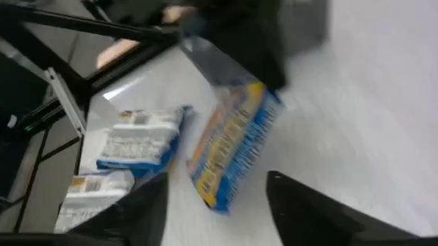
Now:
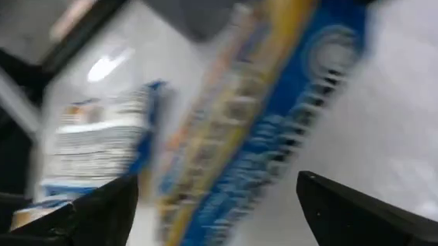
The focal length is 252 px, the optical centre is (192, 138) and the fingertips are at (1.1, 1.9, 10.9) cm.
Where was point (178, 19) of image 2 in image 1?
[208, 72]
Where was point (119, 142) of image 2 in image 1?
[160, 137]
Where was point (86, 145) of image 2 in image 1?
[135, 138]
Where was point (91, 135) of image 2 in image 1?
[139, 131]
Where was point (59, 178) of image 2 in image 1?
[112, 157]
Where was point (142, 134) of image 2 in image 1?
[175, 135]
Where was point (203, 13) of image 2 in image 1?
[223, 71]
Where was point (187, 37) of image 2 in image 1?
[209, 82]
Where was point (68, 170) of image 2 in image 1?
[119, 152]
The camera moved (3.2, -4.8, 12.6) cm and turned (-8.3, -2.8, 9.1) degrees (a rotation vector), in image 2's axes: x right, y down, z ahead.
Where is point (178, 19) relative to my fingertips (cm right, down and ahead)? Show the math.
Same point in image 1: (208, 72)
Lens distortion: small
Without the rotation = (208, 72) rotated by (8.3, 2.8, -9.1) degrees = (207, 28)
Shift in x = 207 - 178 = 29 px
Pixels from centre = 207 - 192 = 15 px
Depth = (focal length * move right - pixels from centre * move ahead) / shift = (252 * 3.2 - 15 * 12.6) / 29 = (806.4 - 189) / 29 = 617.4 / 29 = 21.3 cm
Right of the camera = (x - centre x) * depth / focal length = (178 - 192) * 21.3 / 252 = -1.2 cm
Down from the camera = (y - centre y) * depth / focal length = (19 - 138) * 21.3 / 252 = -10.1 cm
Offset = (right, down, depth) - fingertips = (-1.2, -10.1, 21.3) - (1.1, 1.9, 10.9) = (-2.3, -12.0, 10.4) cm
Between the fingers? no
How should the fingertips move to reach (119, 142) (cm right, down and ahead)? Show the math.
Same point in image 1: (160, 137)
Lens distortion: small
Without the rotation = (160, 137) rotated by (8.3, 2.8, -9.1) degrees = (170, 105)
Shift in x = 170 - 119 = 51 px
Pixels from centre = 170 - 192 = -22 px
Depth = (focal length * move right - pixels from centre * move ahead) / shift = (252 * 3.2 - (-22) * 12.6) / 51 = (806.4 - (-277.2)) / 51 = 1083.6 / 51 = 21.2 cm
Right of the camera = (x - centre x) * depth / focal length = (119 - 192) * 21.2 / 252 = -6.1 cm
Down from the camera = (y - centre y) * depth / focal length = (142 - 138) * 21.2 / 252 = 0.3 cm
Offset = (right, down, depth) - fingertips = (-6.1, 0.3, 21.2) - (1.1, 1.9, 10.9) = (-7.2, -1.6, 10.3) cm
Between the fingers? no
